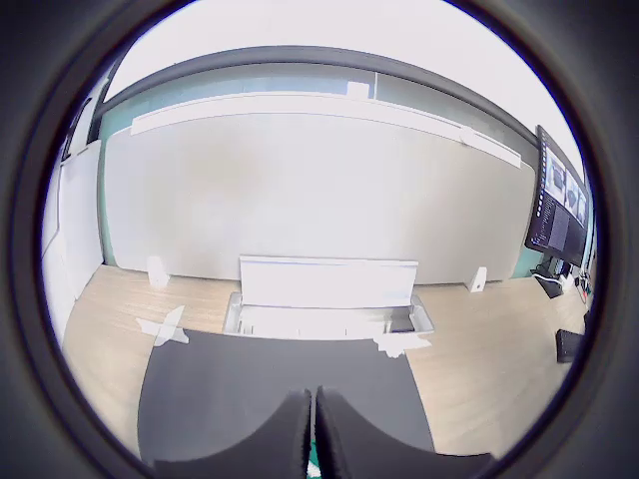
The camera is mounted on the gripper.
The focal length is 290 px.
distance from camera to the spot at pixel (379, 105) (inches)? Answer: 14.6
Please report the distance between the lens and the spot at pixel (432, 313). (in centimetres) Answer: 47.7
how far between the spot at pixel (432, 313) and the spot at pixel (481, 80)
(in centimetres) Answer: 51.4
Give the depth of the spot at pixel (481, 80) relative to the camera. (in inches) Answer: 13.9
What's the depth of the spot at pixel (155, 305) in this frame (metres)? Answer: 0.411
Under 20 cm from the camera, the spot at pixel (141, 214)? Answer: No
